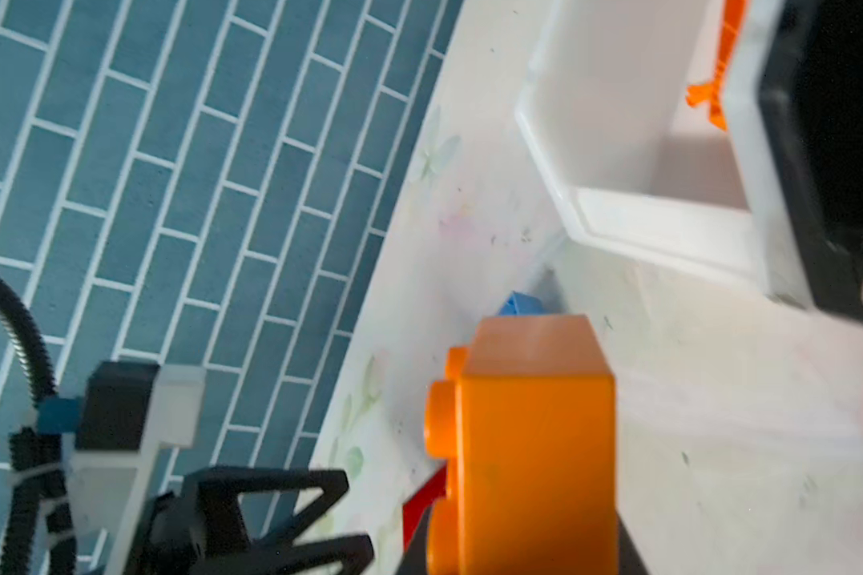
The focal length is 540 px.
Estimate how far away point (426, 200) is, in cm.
52.2
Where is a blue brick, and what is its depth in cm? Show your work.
Position in the image: (44, 161)
Opposite edges: (13, 257), (52, 132)
Span in the image = √((52 - 13)² + (257 - 132)²) = 131 px
Actual span ≈ 11.6 cm
Depth = focal length × actual span / span in the image = 540 × 11.6 / 131 = 47.8 cm
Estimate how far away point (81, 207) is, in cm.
52.1
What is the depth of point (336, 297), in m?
0.646
